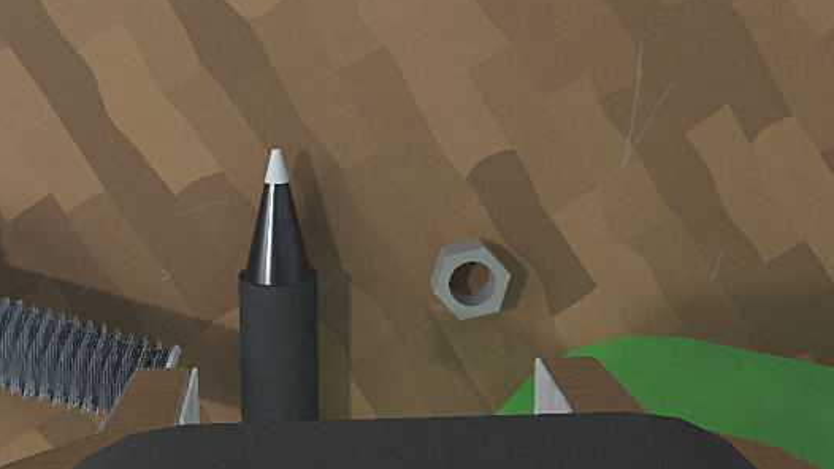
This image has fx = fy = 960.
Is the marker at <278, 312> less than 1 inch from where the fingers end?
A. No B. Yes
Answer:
A
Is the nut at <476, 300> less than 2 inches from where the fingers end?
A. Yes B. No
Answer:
B
